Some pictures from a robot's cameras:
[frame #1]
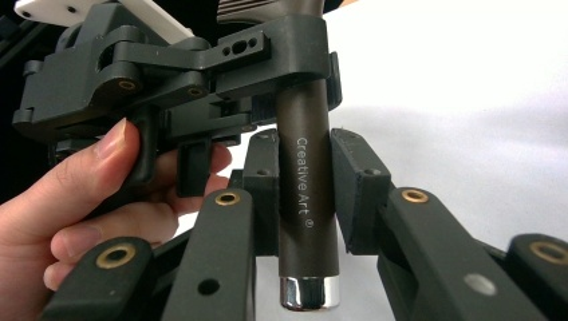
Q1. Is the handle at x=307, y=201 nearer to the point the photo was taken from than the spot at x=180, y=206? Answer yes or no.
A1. Yes

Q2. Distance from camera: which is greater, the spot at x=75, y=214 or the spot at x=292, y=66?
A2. The spot at x=75, y=214

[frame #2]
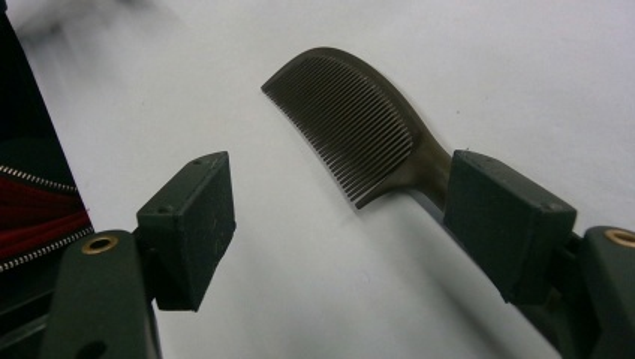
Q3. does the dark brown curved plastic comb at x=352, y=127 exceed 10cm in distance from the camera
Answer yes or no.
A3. Yes

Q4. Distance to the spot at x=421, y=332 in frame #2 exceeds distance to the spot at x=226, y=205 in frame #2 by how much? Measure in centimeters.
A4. 2.4cm

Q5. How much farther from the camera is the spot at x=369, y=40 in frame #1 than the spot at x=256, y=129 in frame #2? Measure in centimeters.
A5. 11.9cm

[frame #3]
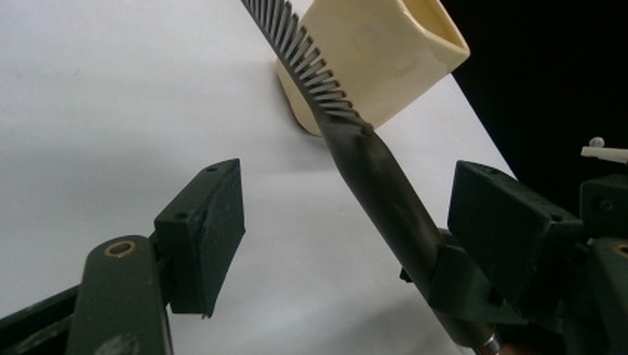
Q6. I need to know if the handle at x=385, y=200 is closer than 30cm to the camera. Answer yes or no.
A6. Yes

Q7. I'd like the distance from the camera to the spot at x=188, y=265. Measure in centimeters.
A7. 6.9cm

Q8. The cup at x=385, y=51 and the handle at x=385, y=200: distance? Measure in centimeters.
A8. 11.4cm

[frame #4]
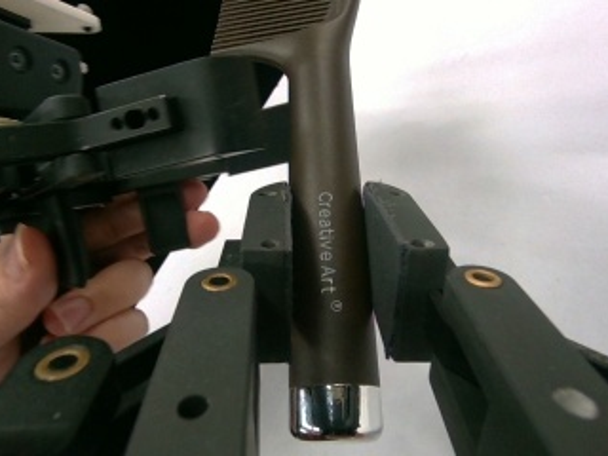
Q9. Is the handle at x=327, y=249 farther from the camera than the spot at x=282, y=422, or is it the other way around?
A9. The spot at x=282, y=422

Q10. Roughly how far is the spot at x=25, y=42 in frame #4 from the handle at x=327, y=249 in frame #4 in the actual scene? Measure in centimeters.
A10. 15.1cm

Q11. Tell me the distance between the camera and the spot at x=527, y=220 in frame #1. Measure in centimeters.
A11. 12.5cm

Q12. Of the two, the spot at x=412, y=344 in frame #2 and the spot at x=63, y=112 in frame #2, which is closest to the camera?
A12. The spot at x=412, y=344 in frame #2

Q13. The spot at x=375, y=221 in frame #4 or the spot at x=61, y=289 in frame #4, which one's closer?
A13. The spot at x=375, y=221 in frame #4

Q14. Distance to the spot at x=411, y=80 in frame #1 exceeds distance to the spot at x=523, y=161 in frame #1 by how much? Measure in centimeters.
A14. 8.8cm

